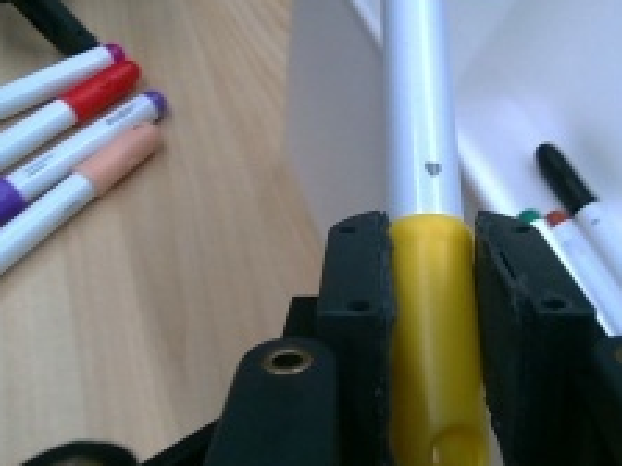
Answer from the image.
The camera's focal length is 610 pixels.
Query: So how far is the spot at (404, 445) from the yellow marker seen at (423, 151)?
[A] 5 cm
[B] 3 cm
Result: A
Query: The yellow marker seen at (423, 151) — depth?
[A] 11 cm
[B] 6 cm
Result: A
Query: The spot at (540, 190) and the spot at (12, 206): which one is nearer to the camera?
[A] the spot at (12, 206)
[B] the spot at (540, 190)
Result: A
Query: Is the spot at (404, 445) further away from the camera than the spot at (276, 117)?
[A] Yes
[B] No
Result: B
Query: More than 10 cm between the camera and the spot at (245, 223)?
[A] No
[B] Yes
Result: B
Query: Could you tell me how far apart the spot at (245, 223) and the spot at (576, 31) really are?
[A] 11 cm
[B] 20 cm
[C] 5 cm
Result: B
